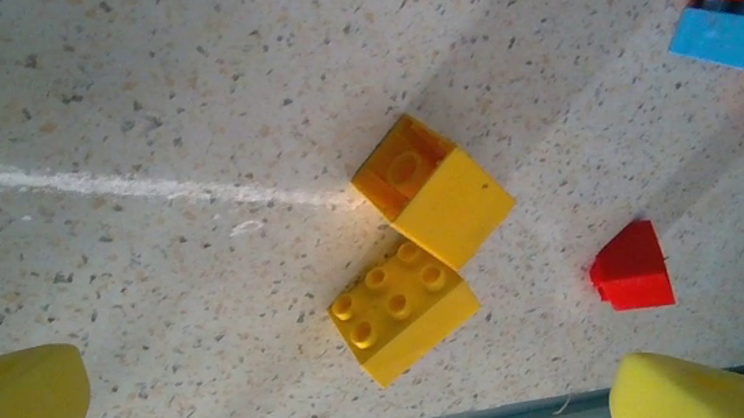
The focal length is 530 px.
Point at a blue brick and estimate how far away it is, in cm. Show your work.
Location: (725, 33)
Edge pixels: (721, 62), (727, 1)
Size in the image = √((727 − 721)² + (62 − 1)²) = 61 px
Real size ≈ 2.5 cm
Distance from the camera = focal length × real size / size in the image = 530 × 2.5 / 61 = 21.7 cm
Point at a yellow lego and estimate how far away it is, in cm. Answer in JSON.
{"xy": [431, 191], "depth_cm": 16.3}
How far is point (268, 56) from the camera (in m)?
0.157
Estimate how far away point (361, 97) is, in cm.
17.6
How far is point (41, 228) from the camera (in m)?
0.151
